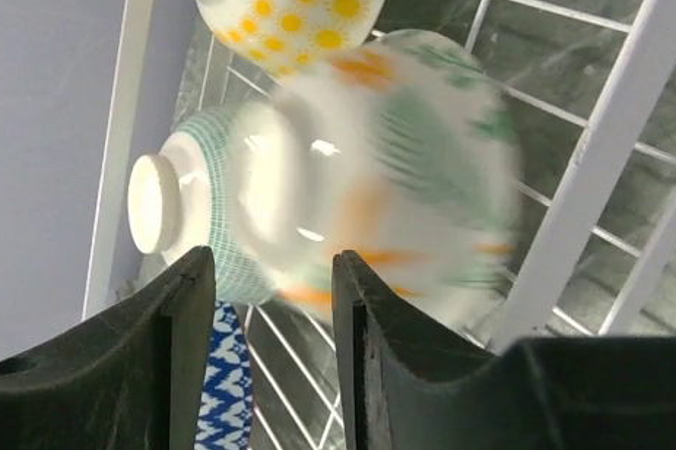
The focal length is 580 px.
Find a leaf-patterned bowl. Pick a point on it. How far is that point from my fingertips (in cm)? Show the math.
Where the fingertips would meet: at (283, 255), depth ≈ 14.9 cm
Leaf-patterned bowl: at (383, 151), depth ≈ 16.8 cm
Ahead = object depth − fingertip depth = 16.8 − 14.9 = 1.9 cm
Right of the fingertips ≈ 2.9 cm
Down from the fingertips ≈ -2.8 cm
Distance = √(ahead² + right² + down²) = √(1.9² + 2.9² + (-2.8)²) = 4.5 cm
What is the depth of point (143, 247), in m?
0.292
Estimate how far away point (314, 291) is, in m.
0.186
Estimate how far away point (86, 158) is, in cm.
55.0
